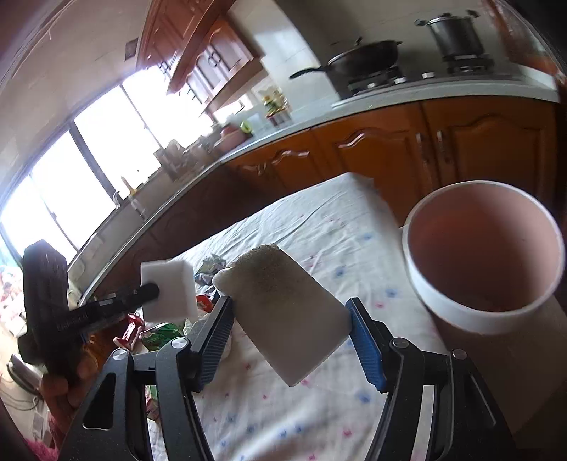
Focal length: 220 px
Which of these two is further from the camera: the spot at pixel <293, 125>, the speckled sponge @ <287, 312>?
spot at pixel <293, 125>
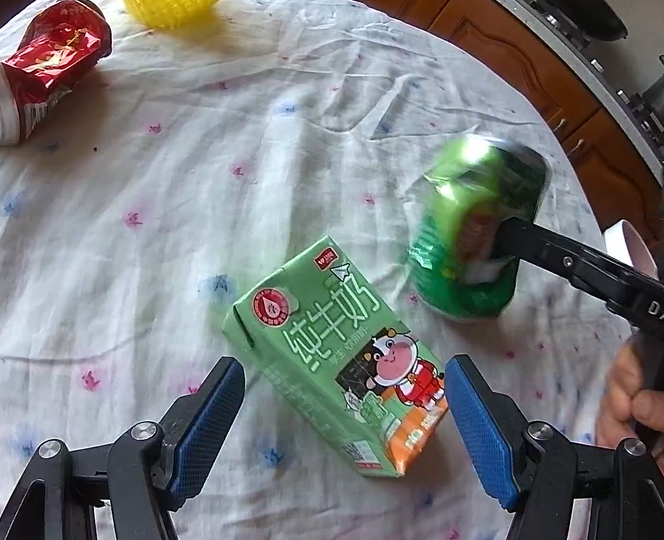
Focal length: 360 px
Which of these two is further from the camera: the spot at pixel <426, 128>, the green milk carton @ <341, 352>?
spot at pixel <426, 128>
